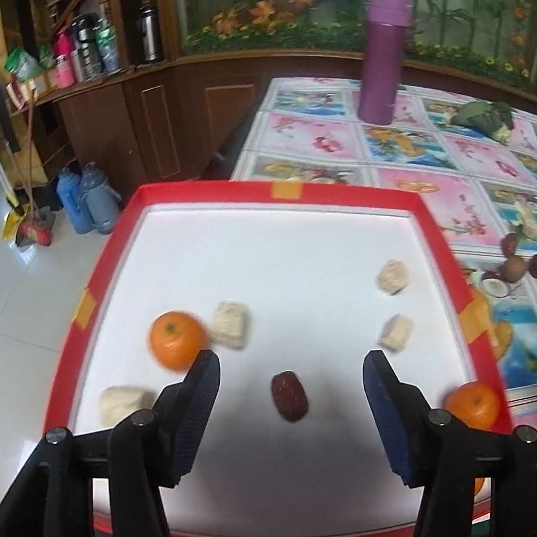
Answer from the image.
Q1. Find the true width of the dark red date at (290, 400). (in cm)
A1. I'd estimate 1.7 cm.

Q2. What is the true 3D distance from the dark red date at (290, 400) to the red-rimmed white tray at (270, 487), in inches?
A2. Straight line: 1.9 in.

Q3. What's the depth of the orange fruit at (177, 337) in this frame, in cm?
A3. Depth: 15.7 cm.

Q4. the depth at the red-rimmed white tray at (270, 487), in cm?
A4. It's roughly 13.5 cm from the lens.

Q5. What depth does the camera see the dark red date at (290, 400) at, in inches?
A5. I'd say 6.1 in.

